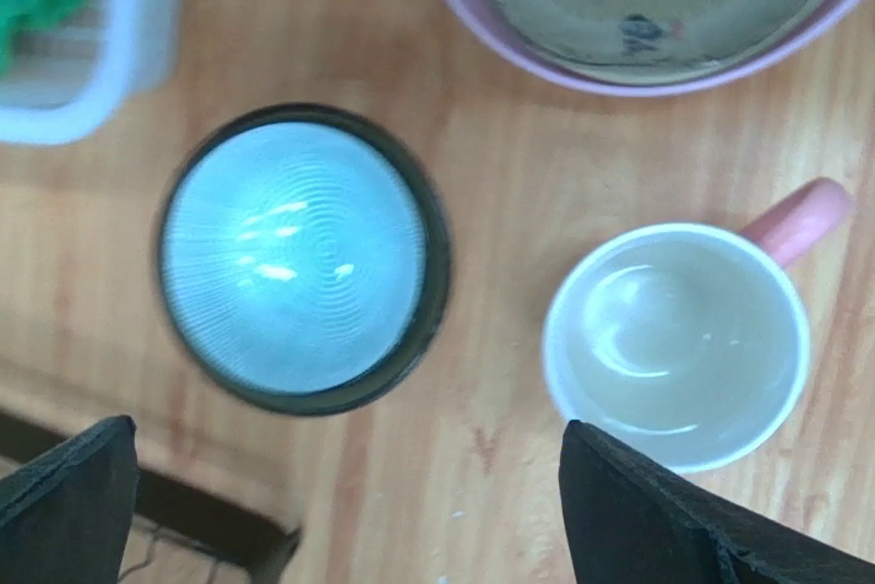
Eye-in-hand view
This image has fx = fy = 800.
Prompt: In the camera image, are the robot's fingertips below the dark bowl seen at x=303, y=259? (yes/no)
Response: Yes.

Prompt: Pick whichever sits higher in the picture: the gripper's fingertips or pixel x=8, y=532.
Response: In the picture, the gripper's fingertips appear higher than pixel x=8, y=532.

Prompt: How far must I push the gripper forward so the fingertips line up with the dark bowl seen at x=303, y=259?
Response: It's 18.1 cm.

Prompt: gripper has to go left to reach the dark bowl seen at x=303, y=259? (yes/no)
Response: Yes

